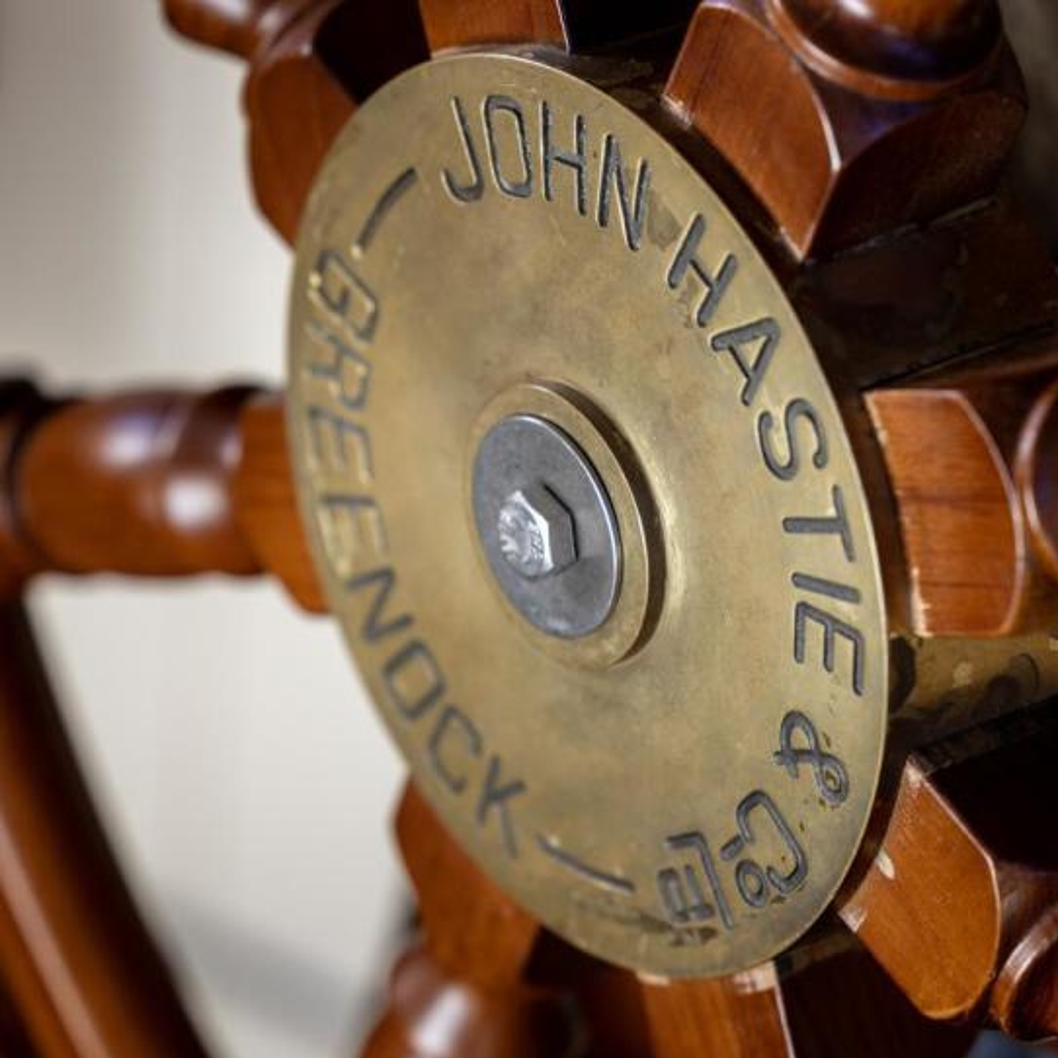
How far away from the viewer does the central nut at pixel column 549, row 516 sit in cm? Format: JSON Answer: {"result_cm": 86.2}
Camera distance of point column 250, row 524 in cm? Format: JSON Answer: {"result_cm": 103.7}
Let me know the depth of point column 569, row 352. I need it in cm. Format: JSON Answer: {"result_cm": 85.4}
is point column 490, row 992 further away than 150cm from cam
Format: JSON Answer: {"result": false}
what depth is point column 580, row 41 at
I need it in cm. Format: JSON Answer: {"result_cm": 84.3}
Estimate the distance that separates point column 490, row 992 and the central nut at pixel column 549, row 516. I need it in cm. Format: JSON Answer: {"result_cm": 22.1}
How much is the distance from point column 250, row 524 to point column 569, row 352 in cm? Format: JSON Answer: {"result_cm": 22.0}
